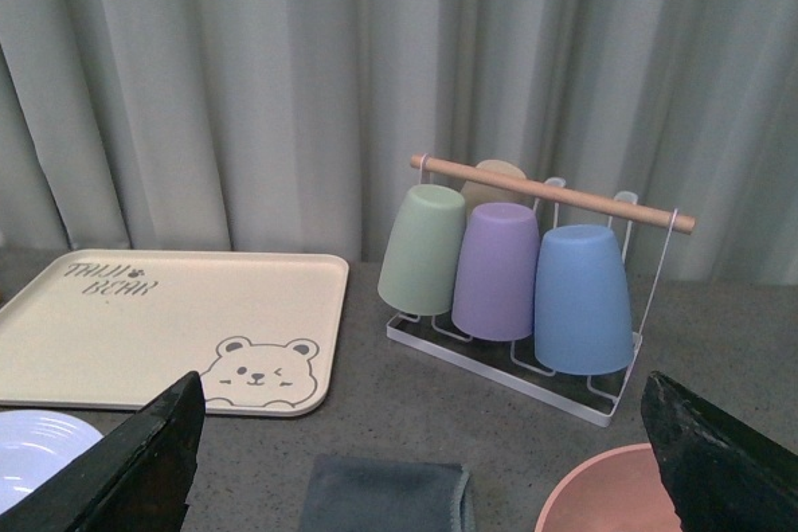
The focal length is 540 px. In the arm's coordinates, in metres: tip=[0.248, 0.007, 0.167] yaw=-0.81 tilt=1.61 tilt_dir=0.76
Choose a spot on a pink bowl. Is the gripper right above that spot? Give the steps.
Pink bowl: at (597, 516)
Where the gripper would land: below the image
Gap right in the image ≈ 0.121 m
Gap up in the image ≈ 0.130 m
Image right, in the arm's axes = (cos(yaw), sin(yaw)) = (cos(-0.81), sin(-0.81)) = (0.689, -0.724)
Image up, in the arm's axes = (-sin(yaw), cos(yaw)) = (0.724, 0.689)
Move = gap right * image right + gap up * image up = 0.121 * (0.689, -0.724) + 0.130 * (0.724, 0.689) = (0.177, 0.002) m
New position = tip + move = (0.248, 0.007) + (0.177, 0.002) = (0.425, 0.009) m
Distance to move = sqrt(0.177^2 + 0.002^2) = 0.177 m
Lined up (within 0.02 m)? 0.177 >= 0.02, so no
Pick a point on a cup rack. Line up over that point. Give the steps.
Cup rack: at (581, 198)
Where the gripper would land: below the image
Gap right in the image ≈ 0.167 m
Gap up in the image ≈ 0.345 m
Image right, in the arm's axes = (cos(yaw), sin(yaw)) = (cos(-0.81), sin(-0.81)) = (0.689, -0.724)
Image up, in the arm's axes = (-sin(yaw), cos(yaw)) = (0.724, 0.689)
Move = gap right * image right + gap up * image up = 0.167 * (0.689, -0.724) + 0.345 * (0.724, 0.689) = (0.365, 0.117) m
New position = tip + move = (0.248, 0.007) + (0.365, 0.117) = (0.613, 0.124) m
Distance to move = sqrt(0.365^2 + 0.117^2) = 0.383 m
Lined up to begin with (within 0.02 m)? 0.383 >= 0.02, so no
